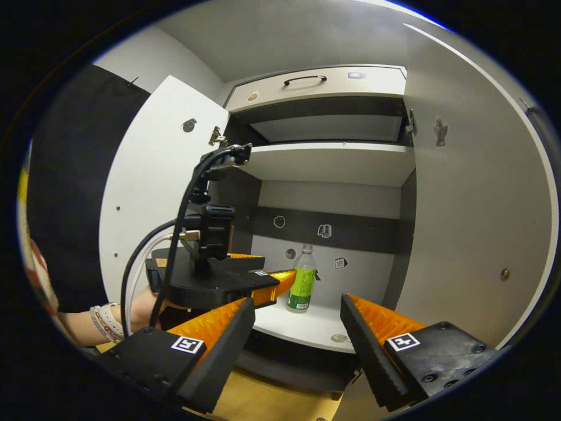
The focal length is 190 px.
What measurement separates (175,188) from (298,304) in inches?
17.49

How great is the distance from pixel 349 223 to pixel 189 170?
459 mm

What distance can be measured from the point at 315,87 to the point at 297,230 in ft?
1.57

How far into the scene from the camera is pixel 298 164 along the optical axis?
460 mm

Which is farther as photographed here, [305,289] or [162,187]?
[305,289]

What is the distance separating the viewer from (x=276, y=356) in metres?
0.45

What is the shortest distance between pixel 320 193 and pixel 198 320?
0.53m

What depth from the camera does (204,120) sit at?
39.9 cm

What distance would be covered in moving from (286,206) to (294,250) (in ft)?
0.55

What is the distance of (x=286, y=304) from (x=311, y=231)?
264 mm

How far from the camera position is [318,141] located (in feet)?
2.12

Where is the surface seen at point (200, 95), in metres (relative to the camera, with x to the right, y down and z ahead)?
(-0.212, -0.334, 0.360)

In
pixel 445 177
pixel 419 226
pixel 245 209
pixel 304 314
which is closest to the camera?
pixel 445 177

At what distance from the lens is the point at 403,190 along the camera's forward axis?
1.417 feet

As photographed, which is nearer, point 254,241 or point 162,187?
point 162,187

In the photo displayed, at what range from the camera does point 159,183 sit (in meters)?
0.33

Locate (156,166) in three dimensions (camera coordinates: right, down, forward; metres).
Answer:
(-0.255, -0.101, 0.312)

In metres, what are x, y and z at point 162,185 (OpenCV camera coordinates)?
(-0.248, -0.060, 0.334)

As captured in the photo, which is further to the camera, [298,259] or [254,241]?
[254,241]

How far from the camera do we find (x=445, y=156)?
0.14 m

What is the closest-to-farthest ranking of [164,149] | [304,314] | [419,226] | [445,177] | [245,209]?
[445,177] → [419,226] → [164,149] → [304,314] → [245,209]

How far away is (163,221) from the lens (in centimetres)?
34.4

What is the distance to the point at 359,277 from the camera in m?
0.48
